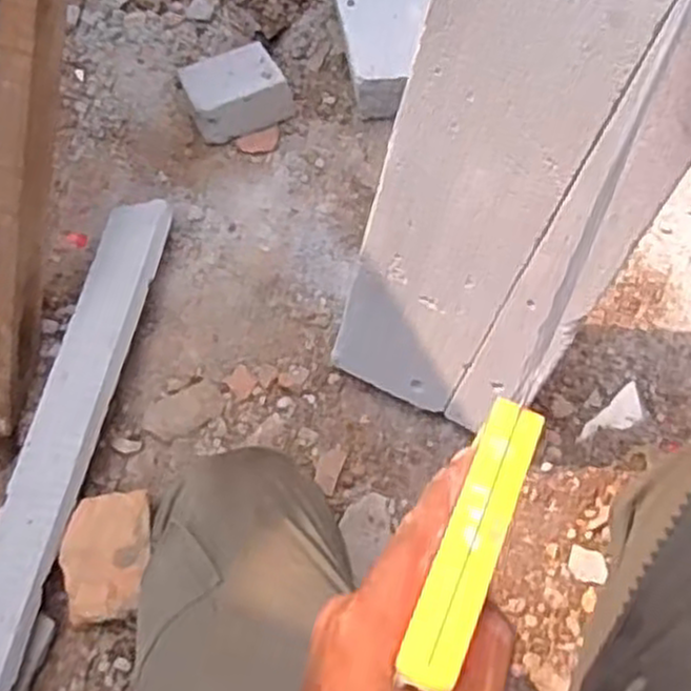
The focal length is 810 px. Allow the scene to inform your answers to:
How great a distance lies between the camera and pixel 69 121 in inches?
39.84

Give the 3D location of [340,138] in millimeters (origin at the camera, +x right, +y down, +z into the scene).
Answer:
(-6, -260, 982)

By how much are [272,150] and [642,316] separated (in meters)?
0.478

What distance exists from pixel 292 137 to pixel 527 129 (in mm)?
500

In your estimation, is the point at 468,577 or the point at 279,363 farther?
the point at 279,363

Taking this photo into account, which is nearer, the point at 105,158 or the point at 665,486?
the point at 665,486

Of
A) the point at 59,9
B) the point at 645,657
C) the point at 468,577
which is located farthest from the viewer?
the point at 59,9

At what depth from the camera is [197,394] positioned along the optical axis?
88.3 centimetres

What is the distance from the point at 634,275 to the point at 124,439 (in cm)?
58.7

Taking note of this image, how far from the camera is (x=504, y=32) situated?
19.19 inches

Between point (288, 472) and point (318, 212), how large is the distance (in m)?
0.379

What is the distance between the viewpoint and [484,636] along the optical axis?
0.312 meters

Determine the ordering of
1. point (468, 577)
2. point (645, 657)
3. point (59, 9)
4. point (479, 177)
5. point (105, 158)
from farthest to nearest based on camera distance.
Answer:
point (105, 158) → point (59, 9) → point (479, 177) → point (645, 657) → point (468, 577)

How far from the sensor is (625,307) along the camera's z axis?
892 mm

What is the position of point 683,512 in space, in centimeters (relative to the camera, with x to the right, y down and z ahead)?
(23.4, 11.3, 56.3)

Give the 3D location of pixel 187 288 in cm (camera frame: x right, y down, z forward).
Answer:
(-17.7, -6.8, 92.1)

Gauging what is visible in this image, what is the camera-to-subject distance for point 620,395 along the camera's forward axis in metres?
0.868

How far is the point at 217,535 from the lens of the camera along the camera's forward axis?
64.2 centimetres

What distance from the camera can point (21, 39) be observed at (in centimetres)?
72.4

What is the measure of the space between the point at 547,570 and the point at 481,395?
0.195 m

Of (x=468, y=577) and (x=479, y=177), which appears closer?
(x=468, y=577)

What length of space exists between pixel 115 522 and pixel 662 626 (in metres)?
0.496

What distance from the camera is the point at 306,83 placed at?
3.328ft
